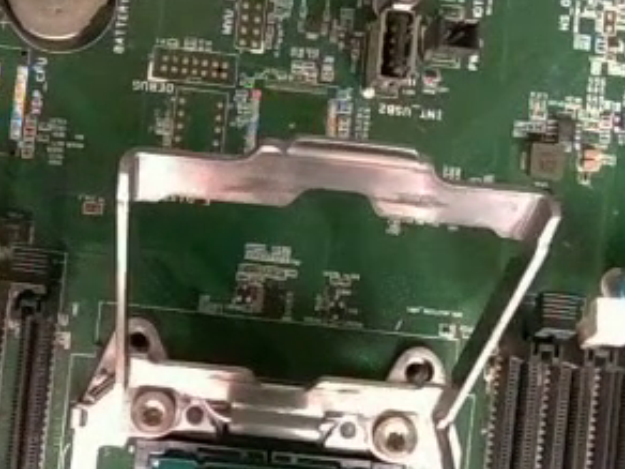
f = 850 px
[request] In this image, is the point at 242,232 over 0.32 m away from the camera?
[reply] No.
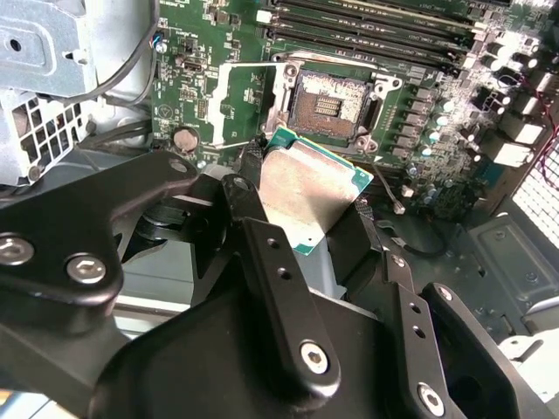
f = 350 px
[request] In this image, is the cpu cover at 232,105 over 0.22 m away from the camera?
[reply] Yes.
